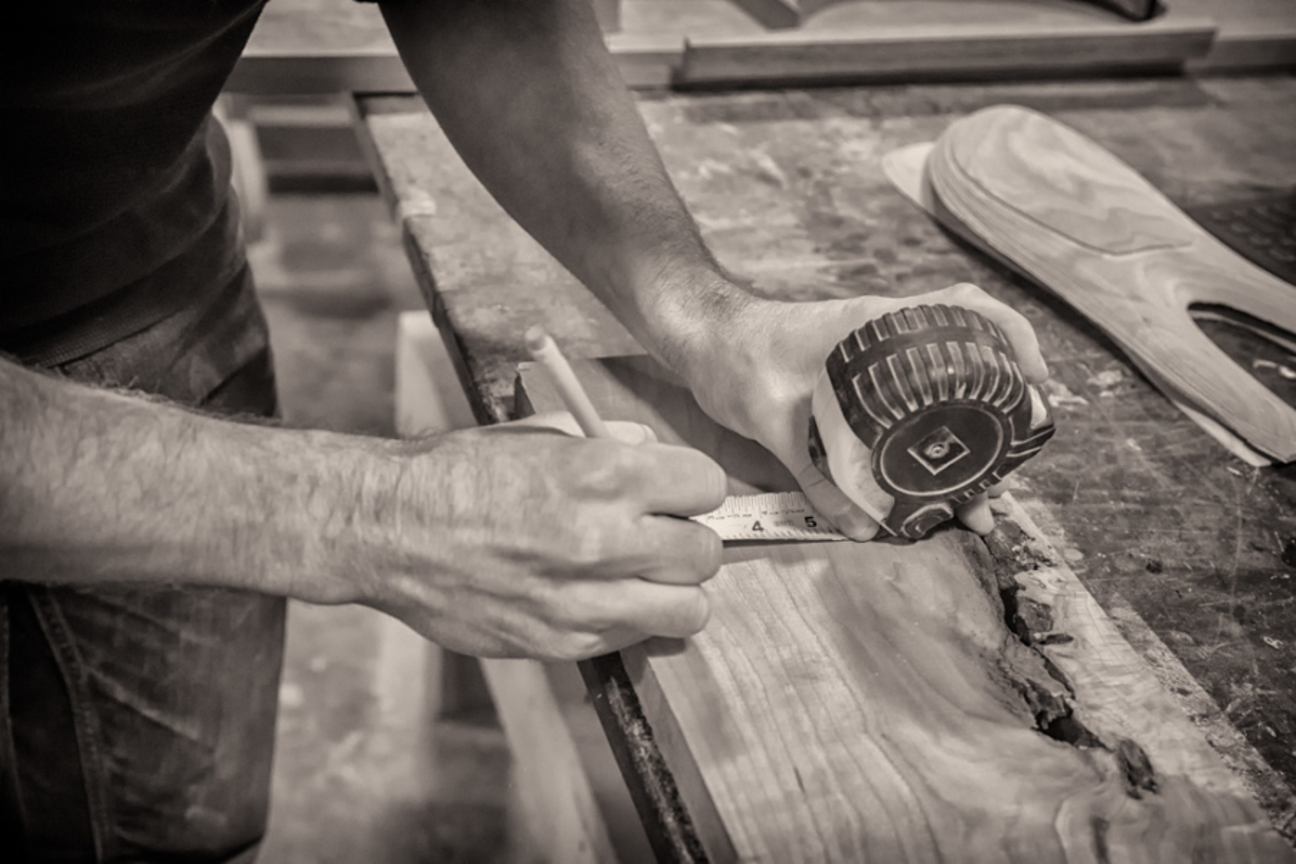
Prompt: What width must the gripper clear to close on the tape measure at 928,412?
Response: 0.077 m

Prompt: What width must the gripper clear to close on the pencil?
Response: 0.008 m

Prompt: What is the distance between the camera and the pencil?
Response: 0.570 m

